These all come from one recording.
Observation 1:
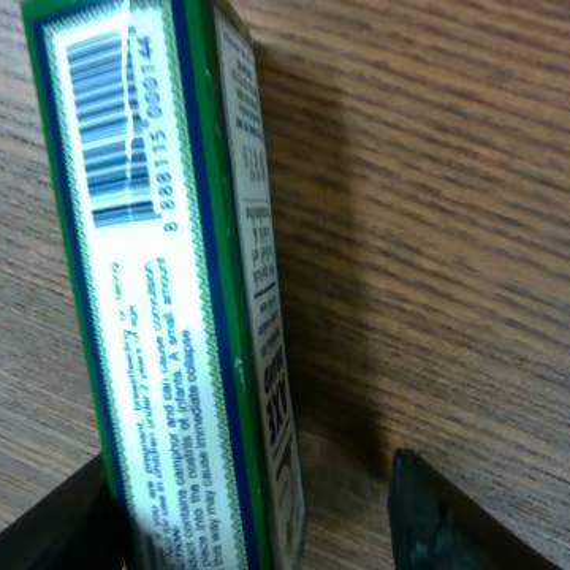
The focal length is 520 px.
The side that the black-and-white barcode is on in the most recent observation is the left.
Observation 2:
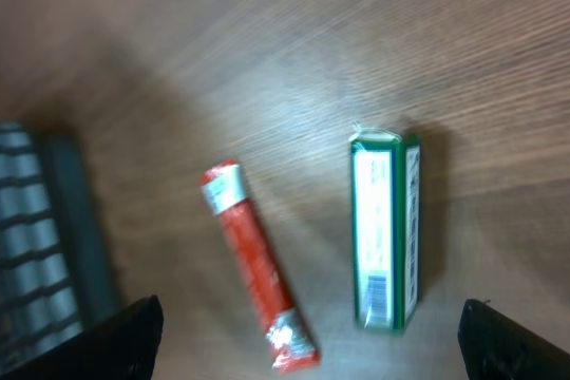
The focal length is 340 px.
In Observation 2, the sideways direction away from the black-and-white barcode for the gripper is left.
